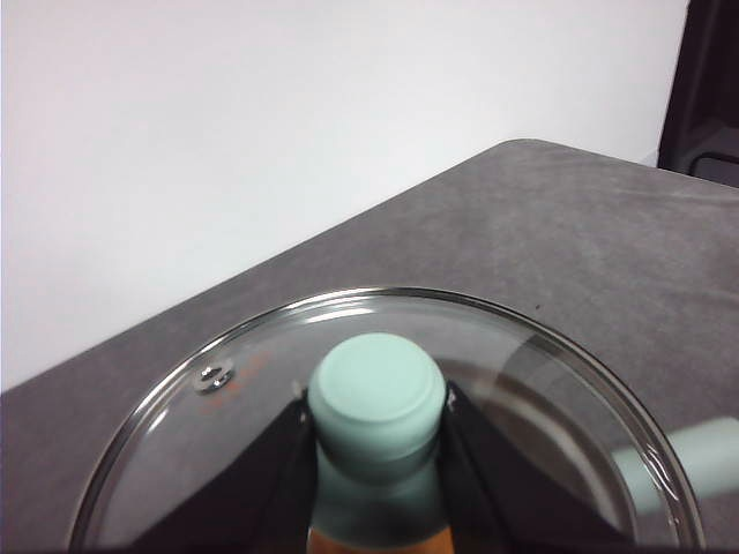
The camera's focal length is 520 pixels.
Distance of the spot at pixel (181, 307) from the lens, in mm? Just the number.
564
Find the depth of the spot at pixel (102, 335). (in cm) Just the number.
52.8
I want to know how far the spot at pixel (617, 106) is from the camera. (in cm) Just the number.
107.8
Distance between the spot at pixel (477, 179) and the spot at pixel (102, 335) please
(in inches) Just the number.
20.4
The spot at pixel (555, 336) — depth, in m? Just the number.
0.182
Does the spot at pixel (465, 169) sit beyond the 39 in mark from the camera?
nope
